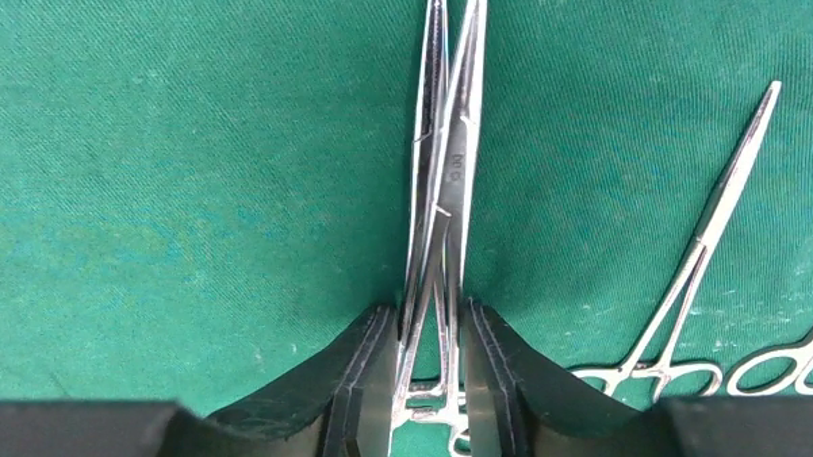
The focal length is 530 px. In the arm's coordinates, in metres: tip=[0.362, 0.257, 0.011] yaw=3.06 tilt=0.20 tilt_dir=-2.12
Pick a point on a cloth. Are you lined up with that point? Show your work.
Cloth: pixel (208, 81)
Going straight down, the gripper lands at: (419, 308)
Error right in the image ≈ -0.040 m
Error up in the image ≈ 0.068 m
Image right, in the arm's axes = (cos(yaw), sin(yaw)) = (cos(3.06), sin(3.06)) = (-0.997, 0.082)
Image up, in the arm's axes = (-sin(yaw), cos(yaw)) = (-0.082, -0.997)
Move = error right * image right + error up * image up = -0.040 * (-0.997, 0.082) + 0.068 * (-0.082, -0.997) = (0.034, -0.071) m
New position = tip + move = (0.362, 0.257) + (0.034, -0.071) = (0.396, 0.186) m
Distance to move = sqrt(0.034^2 + (-0.071)^2) = 0.079 m
Lined up (within 0.02 m)? 0.079 >= 0.02, so no
